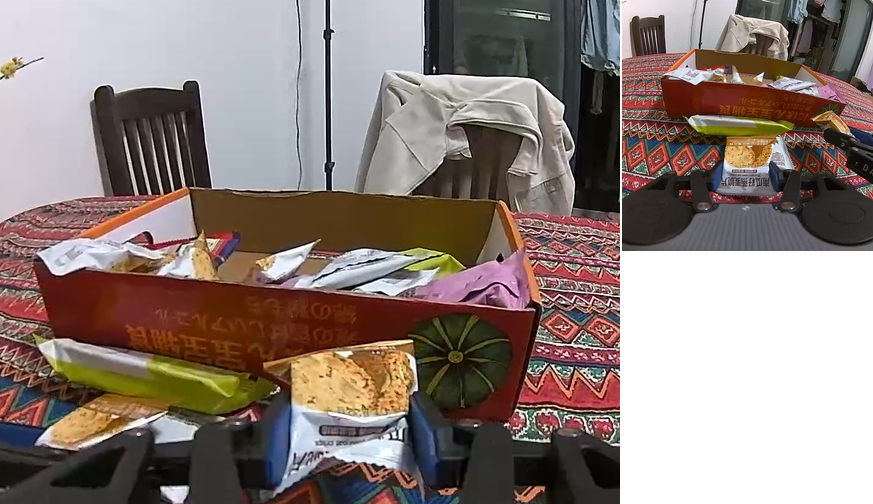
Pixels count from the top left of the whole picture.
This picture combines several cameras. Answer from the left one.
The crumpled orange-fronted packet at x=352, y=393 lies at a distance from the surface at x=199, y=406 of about 4.3 inches.
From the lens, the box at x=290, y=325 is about 9.1 inches away.
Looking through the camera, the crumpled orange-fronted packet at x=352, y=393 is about 5.4 inches away.
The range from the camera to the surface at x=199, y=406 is 8.4 inches.
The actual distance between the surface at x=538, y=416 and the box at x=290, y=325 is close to 5.8 inches.
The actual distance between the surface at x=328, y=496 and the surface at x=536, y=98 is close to 44.3 inches.
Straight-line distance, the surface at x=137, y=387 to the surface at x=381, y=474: 5.4 inches.
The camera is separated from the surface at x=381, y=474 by 7.5 inches.
